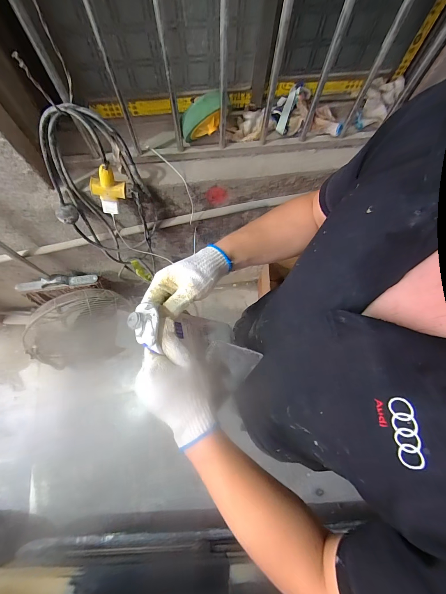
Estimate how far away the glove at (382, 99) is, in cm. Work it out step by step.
Opposite edges: (402, 76), (356, 128)
Actual size: about 20.6 cm
Apparent size = sqrt((402 - 356)^2 + (128 - 76)^2) = 69 px
Focal length: about 270 px
Distance = focal length * actual size / apparent size = 270 * 20.6 / 69 = 80.6 cm
